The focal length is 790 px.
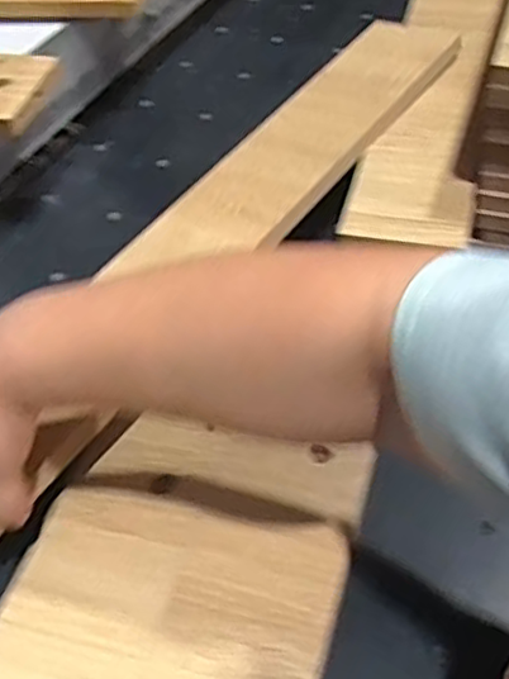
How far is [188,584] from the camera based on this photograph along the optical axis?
45.3cm

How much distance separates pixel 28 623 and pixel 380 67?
53.3 cm

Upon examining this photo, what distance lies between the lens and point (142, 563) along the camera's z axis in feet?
1.52

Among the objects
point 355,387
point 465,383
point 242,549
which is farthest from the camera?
point 242,549

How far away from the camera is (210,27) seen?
0.94m

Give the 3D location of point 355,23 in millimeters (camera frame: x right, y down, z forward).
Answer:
(120, -377, 929)

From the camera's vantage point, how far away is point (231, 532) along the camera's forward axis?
1.543ft

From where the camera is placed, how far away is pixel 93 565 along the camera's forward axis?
46.5cm

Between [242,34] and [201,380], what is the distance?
67.1 centimetres

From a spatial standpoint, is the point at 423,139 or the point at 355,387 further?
the point at 423,139

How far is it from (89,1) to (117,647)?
0.54 metres

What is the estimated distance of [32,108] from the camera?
60.8 cm

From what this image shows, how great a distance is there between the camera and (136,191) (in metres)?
0.73

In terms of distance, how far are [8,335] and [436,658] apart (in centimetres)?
28.0

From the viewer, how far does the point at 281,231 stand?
1.826 feet

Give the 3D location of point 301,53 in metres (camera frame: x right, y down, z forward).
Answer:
(0.055, -0.331, 0.907)

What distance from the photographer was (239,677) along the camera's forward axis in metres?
0.41

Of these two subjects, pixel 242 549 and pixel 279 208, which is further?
pixel 279 208

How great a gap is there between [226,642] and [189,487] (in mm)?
101

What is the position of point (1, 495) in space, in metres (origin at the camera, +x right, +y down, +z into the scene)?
(-0.133, 0.082, 0.428)

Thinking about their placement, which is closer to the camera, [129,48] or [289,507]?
[289,507]

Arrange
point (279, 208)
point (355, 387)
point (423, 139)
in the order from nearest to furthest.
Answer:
1. point (355, 387)
2. point (279, 208)
3. point (423, 139)

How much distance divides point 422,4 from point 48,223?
0.44 meters
